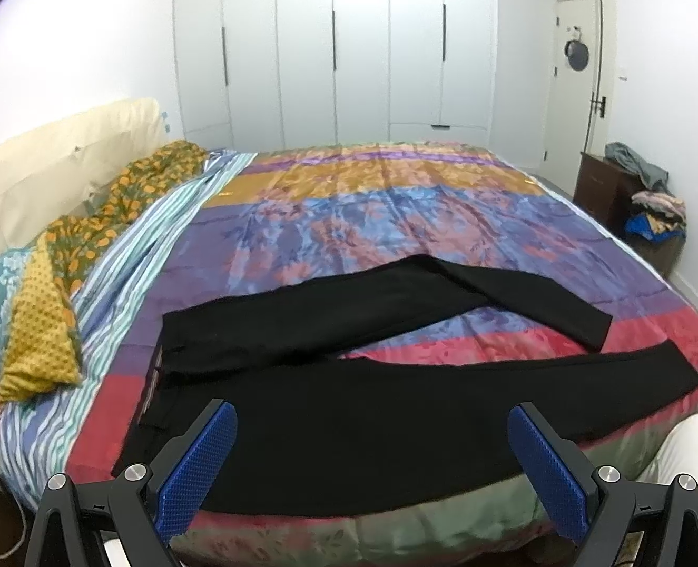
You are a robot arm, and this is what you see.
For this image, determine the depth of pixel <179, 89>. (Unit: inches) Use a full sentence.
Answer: Relative to the camera, pixel <179, 89> sits at a depth of 78.6 in.
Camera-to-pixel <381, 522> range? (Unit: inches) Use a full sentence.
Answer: Relative to the camera, pixel <381, 522> sits at a depth of 10.2 in.
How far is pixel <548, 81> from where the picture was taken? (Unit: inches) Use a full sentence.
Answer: The camera sees pixel <548, 81> at a depth of 85.0 in.
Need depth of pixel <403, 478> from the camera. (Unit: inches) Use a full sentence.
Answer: In this image, the depth of pixel <403, 478> is roughly 11.7 in.
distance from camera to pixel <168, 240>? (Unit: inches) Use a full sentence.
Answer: The z-distance from the camera to pixel <168, 240> is 31.5 in.
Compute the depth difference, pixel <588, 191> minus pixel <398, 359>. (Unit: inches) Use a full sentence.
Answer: Subtracting the depth of pixel <398, 359> from that of pixel <588, 191> gives 46.7 in.
